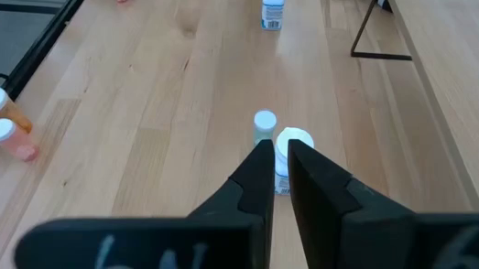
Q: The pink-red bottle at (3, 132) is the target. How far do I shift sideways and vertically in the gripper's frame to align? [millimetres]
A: left by 295, down by 91
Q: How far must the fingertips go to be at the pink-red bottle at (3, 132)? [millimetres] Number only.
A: 367
